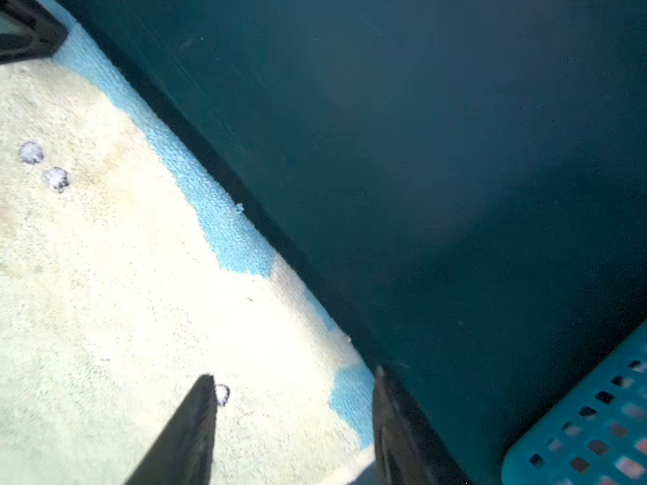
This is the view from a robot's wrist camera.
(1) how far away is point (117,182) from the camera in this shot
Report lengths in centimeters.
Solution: about 12.7 centimeters
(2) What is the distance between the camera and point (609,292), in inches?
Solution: about 7.6 inches
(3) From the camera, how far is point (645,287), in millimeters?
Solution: about 196 millimeters
